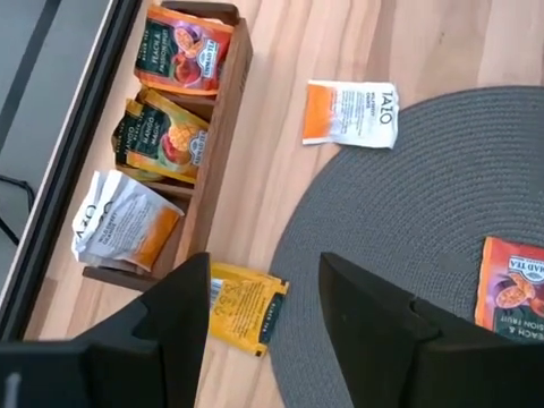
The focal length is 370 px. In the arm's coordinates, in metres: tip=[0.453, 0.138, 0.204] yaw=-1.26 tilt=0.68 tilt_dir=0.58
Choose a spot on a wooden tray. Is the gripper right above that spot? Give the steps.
Wooden tray: at (213, 136)
Where the gripper would land: (300, 302)
Error right in the picture ≈ -0.059 m
Error up in the picture ≈ 0.129 m
Picture right, in the arm's axes = (cos(yaw), sin(yaw)) = (cos(-1.26), sin(-1.26)) = (0.306, -0.952)
Picture up, in the arm's axes = (-sin(yaw), cos(yaw)) = (0.952, 0.306)
Move = error right × picture right + error up × picture up = -0.059 × (0.306, -0.952) + 0.129 × (0.952, 0.306) = (0.105, 0.096) m
Target = tip + move = (0.453, 0.138) + (0.105, 0.096) = (0.558, 0.234) m
Distance to move = √(0.105² + 0.096²) = 0.142 m
Lined up (within 0.02 m)? 0.142 ≥ 0.02, so no
